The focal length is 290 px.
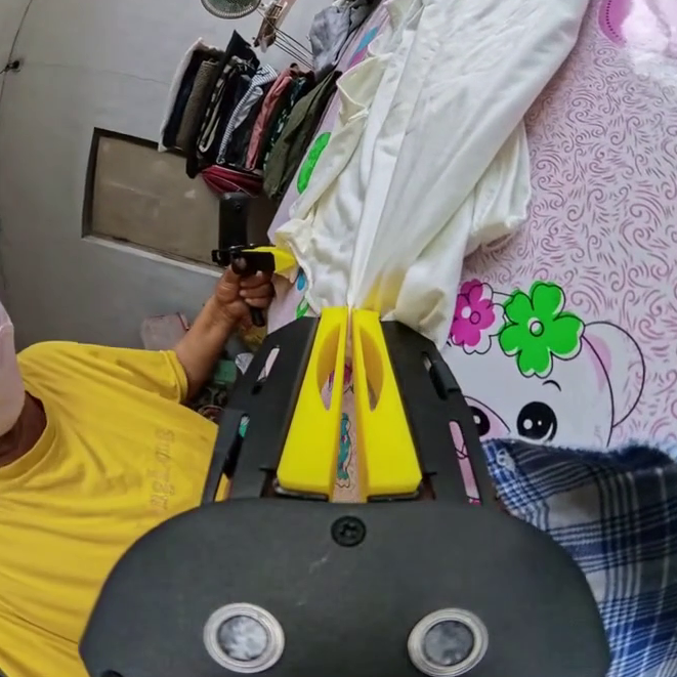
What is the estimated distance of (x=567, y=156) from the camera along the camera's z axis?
0.082 metres

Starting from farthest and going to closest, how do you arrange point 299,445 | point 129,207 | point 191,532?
point 129,207, point 299,445, point 191,532

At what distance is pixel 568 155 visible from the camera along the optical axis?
82mm

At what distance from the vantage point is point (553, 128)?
0.087m

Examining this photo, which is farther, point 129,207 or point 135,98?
point 129,207

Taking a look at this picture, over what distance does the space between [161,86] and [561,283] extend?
7.298ft

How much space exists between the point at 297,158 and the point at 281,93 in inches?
13.88

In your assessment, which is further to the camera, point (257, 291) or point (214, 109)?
point (214, 109)

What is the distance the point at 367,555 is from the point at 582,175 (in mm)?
140

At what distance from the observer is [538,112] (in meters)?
0.093

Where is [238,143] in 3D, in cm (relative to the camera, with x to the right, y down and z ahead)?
(-34.0, -63.7, 78.4)

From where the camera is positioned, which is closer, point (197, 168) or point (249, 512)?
point (249, 512)

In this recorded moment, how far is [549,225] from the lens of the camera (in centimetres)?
9.1

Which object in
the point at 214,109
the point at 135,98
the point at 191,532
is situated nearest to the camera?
the point at 191,532

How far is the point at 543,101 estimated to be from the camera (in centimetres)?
9.0

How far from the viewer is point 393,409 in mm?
77

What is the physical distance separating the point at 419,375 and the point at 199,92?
107.1 cm

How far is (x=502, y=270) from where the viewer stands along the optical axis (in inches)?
4.32

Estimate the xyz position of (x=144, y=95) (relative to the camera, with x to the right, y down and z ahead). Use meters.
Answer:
(-1.262, -1.499, 1.158)

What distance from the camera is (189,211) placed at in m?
1.857

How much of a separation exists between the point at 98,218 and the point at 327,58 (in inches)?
82.31

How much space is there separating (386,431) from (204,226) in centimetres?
234.1

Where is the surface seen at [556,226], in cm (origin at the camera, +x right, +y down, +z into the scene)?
(8.7, -4.2, 8.8)
